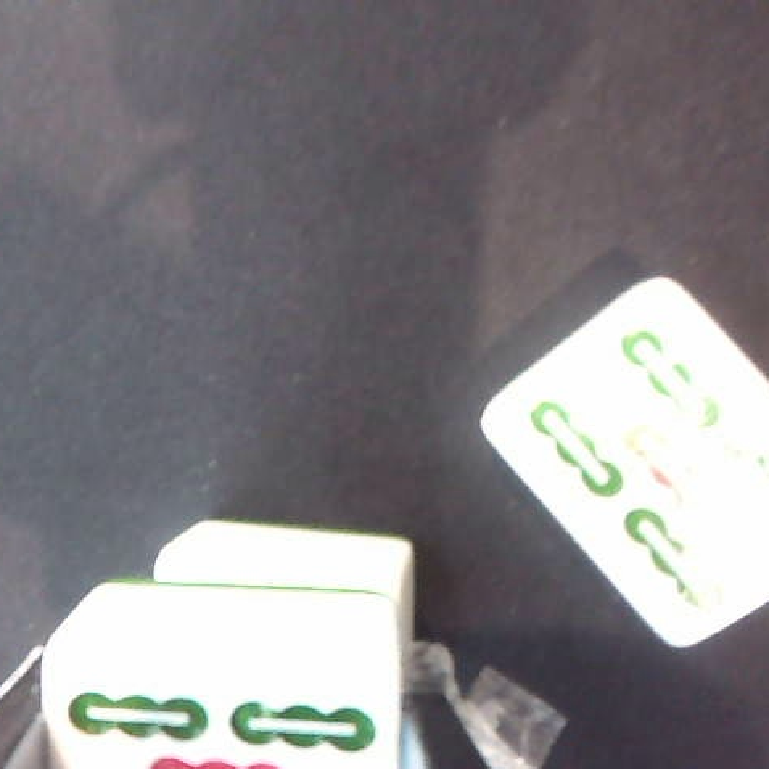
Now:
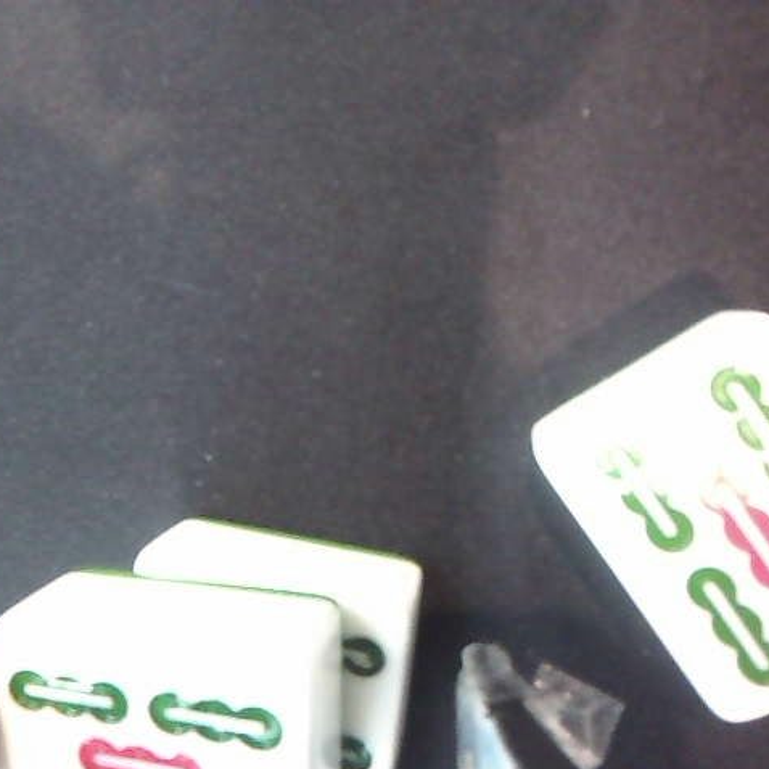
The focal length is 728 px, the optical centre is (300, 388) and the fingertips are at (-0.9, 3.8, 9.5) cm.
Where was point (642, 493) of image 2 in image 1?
[575, 447]
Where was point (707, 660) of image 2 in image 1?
[650, 591]
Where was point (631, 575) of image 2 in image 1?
[575, 521]
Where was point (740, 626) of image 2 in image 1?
[674, 556]
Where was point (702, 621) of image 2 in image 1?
[643, 555]
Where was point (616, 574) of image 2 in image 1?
[562, 522]
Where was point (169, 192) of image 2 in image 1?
[155, 232]
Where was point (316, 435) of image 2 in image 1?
[302, 434]
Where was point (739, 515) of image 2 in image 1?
[660, 457]
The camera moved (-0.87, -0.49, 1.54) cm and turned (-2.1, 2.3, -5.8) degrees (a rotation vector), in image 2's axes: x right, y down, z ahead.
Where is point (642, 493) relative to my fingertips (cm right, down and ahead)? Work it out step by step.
Match in image 1: (575, 447)
Lens distortion: small
Corrected for the turn = (575, 447) rotated by (2.1, -2.3, 5.8) degrees = (536, 445)
Shift in x = 536 - 642 = -106 px
Pixels from centre = 536 - 300 = 236 px
Depth = (focal length * move right - pixels from centre * move ahead) / shift = (728 * (-0.87) - 236 * 1.54) / (-106) = (-633.36 - 363.44) / (-106) = -996.8 / (-106) = 9.4 cm
Right of the camera = (x - centre x) * depth / focal length = (642 - 300) * 9.4 / 728 = 4.4 cm
Down from the camera = (y - centre y) * depth / focal length = (493 - 388) * 9.4 / 728 = 1.4 cm
Offset = (right, down, depth) - fingertips = (4.4, 1.4, 9.4) - (-0.9, 3.8, 9.5) = (5.3, -2.4, -0.1) cm
If I closed now, would that point be between the fingertips? no
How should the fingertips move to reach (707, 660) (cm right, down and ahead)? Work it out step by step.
Match in image 1: (650, 591)
Lens distortion: small
Corrected for the turn = (650, 591) rotated by (2.1, -2.3, 5.8) degrees = (591, 591)
Shift in x = 591 - 707 = -116 px
Pixels from centre = 591 - 300 = 291 px
Depth = (focal length * move right - pixels from centre * move ahead) / shift = (728 * (-0.87) - 291 * 1.54) / (-116) = (-633.36 - 448.14) / (-116) = -1081.5 / (-116) = 9.3 cm
Right of the camera = (x - centre x) * depth / focal length = (707 - 300) * 9.3 / 728 = 5.2 cm
Down from the camera = (y - centre y) * depth / focal length = (660 - 388) * 9.3 / 728 = 3.5 cm
Offset = (right, down, depth) - fingertips = (5.2, 3.5, 9.3) - (-0.9, 3.8, 9.5) = (6.1, -0.3, -0.2) cm
If I closed now, would that point be between the fingertips? no
